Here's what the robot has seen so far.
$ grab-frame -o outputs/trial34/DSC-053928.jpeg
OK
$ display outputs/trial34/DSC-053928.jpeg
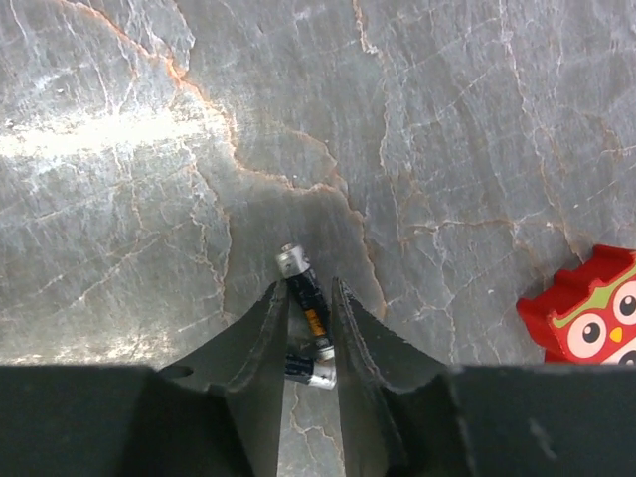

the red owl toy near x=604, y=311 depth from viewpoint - 17 centimetres
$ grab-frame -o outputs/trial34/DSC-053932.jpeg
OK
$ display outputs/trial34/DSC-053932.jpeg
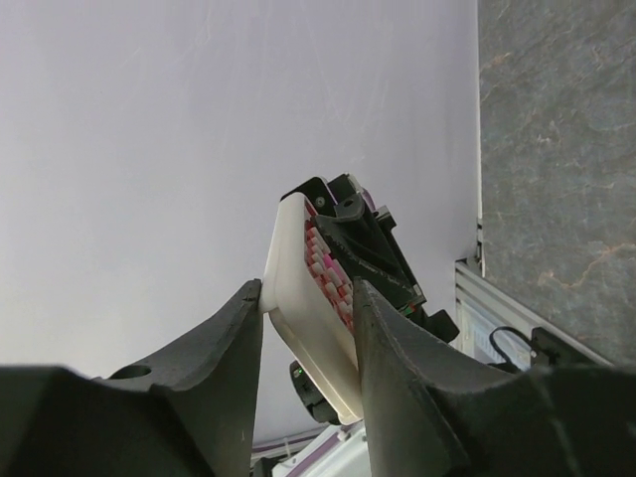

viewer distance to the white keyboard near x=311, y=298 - 13 centimetres
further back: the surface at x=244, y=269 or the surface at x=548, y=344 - the surface at x=244, y=269
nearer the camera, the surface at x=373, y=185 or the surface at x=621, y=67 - the surface at x=621, y=67
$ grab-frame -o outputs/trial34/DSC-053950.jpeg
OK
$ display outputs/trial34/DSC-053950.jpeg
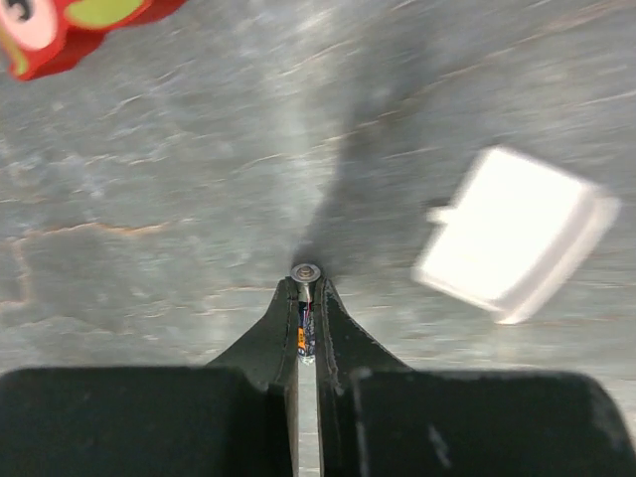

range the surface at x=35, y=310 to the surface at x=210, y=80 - 15 centimetres
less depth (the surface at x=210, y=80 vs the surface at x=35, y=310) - the surface at x=210, y=80
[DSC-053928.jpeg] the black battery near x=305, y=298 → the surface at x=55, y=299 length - 8 centimetres
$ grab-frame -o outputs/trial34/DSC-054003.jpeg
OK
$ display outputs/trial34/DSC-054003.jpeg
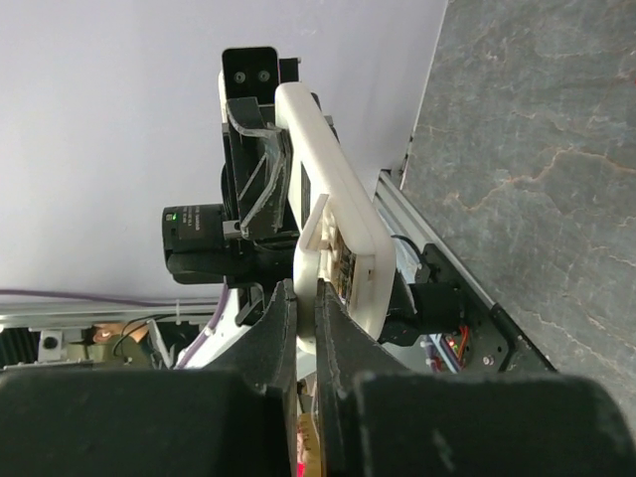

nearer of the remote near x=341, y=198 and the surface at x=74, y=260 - the remote near x=341, y=198
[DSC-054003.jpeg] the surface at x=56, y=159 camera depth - 63 centimetres
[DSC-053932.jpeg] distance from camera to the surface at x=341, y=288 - 16 centimetres
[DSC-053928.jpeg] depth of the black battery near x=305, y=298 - 15 centimetres
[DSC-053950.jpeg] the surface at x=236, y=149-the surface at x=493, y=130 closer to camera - the surface at x=493, y=130
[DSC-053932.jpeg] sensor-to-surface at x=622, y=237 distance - 42 centimetres
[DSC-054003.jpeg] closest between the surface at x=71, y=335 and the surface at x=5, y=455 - the surface at x=5, y=455
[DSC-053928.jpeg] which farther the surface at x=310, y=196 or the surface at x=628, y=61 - the surface at x=628, y=61
